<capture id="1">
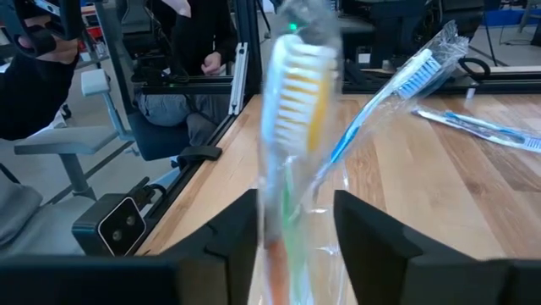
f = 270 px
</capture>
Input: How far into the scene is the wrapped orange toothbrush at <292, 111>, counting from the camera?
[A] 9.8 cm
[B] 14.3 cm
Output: [A]
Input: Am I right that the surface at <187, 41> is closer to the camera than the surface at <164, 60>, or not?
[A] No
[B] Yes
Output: [A]
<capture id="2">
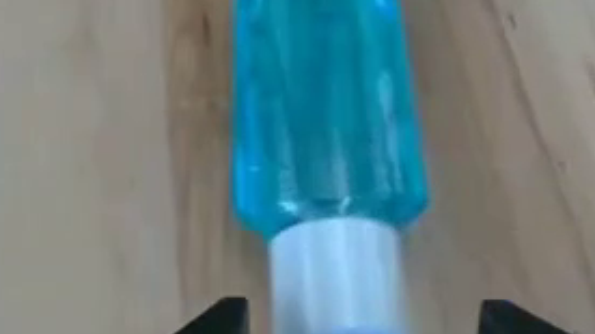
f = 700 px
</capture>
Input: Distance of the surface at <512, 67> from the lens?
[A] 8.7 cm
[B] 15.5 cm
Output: [B]
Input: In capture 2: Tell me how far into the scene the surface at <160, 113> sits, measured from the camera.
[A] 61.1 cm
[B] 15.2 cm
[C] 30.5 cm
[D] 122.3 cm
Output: [B]
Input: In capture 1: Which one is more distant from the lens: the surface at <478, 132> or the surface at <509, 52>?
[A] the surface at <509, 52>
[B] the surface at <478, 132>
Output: [A]
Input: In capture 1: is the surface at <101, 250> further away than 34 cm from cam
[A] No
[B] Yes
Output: [A]
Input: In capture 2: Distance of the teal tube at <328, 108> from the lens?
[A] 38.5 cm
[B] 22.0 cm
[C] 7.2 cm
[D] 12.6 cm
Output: [D]
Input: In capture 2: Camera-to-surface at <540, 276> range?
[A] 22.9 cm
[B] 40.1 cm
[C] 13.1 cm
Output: [C]
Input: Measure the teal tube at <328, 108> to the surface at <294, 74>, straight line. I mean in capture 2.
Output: 1.0 cm
